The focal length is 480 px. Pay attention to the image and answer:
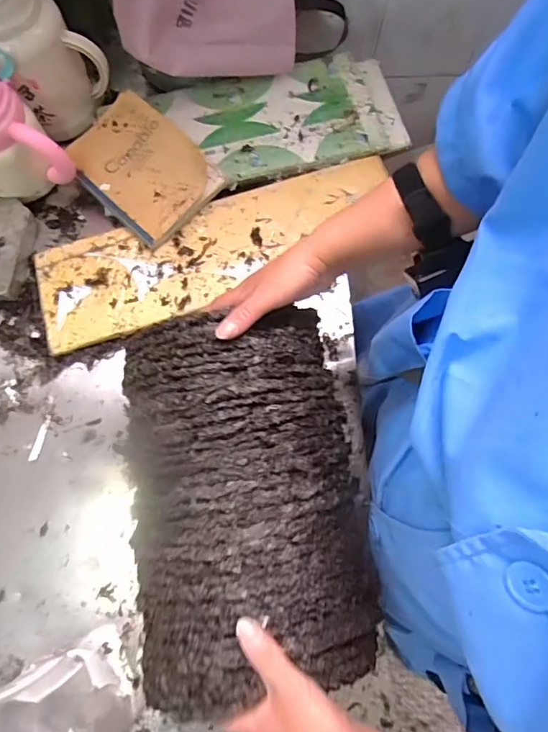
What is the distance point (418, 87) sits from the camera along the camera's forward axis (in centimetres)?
94.8

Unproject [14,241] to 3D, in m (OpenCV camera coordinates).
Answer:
(-0.347, -0.169, 0.622)

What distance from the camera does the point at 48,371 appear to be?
608mm

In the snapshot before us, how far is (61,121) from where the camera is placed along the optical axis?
0.65m

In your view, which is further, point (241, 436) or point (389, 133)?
point (389, 133)

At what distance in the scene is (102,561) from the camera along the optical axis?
0.57 metres

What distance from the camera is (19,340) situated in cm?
61.6

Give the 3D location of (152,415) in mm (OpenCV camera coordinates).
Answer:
(-104, 40, 416)

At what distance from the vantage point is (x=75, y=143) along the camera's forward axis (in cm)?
64.7

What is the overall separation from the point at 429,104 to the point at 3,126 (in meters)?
0.84

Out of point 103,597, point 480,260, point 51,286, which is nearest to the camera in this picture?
point 480,260

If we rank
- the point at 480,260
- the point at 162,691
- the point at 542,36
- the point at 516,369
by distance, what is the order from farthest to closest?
the point at 162,691 → the point at 542,36 → the point at 480,260 → the point at 516,369

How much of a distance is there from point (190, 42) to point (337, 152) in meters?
0.25

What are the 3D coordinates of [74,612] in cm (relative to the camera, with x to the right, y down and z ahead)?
(-21.7, 26.3, 55.6)

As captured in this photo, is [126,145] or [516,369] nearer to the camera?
[516,369]

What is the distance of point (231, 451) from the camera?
1.292 feet

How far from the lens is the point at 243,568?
0.38 m

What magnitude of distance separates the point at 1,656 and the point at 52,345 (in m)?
0.34

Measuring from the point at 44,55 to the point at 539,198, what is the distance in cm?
62.9

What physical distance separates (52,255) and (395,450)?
20.06 inches

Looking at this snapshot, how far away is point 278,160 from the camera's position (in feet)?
2.15

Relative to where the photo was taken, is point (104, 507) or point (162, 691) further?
point (104, 507)

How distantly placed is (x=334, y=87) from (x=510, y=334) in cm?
59.9
